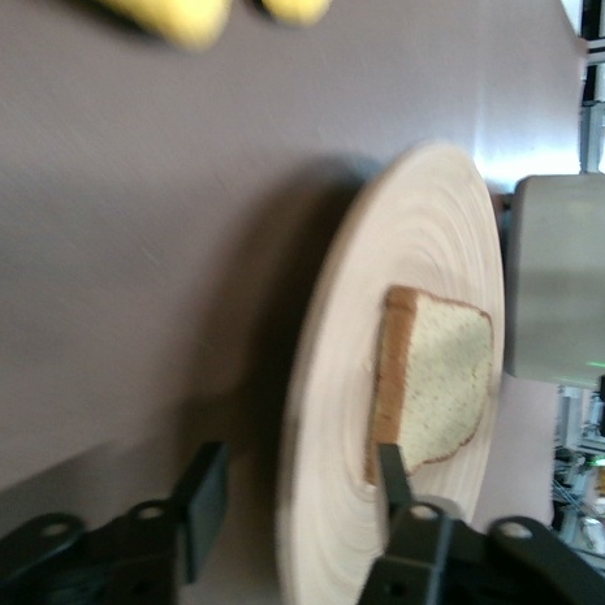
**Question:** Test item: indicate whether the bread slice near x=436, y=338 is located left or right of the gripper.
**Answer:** Aligning the TCP with the bread slice near x=436, y=338 requires a shift to the right.

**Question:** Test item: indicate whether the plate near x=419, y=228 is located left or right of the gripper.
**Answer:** Aligning the TCP with the plate near x=419, y=228 requires a shift to the right.

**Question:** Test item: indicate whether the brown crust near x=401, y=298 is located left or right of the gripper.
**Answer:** Aligning the TCP with the brown crust near x=401, y=298 requires a shift to the right.

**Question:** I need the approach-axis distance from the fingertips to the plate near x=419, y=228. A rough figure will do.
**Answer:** Along the gripper's pointing direction, the plate near x=419, y=228 lies ahead of the fingertips by 12 cm.

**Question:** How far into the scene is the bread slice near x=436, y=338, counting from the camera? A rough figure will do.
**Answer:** The camera sees the bread slice near x=436, y=338 at a depth of 28 cm.

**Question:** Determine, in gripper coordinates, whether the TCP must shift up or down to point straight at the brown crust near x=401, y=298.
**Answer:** To aim directly at the brown crust near x=401, y=298, the end effector must shift, in its own frame, up.

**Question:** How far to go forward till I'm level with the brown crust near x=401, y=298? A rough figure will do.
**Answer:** To be level with the brown crust near x=401, y=298, the gripper must still advance 9 cm.

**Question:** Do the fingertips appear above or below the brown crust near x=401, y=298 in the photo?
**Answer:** The fingertips appear below the brown crust near x=401, y=298 in the photo.

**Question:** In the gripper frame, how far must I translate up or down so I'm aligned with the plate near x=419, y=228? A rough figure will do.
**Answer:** For the arm to point straight at the plate near x=419, y=228, its up/down shift in the gripper's own frame is 9 cm up.

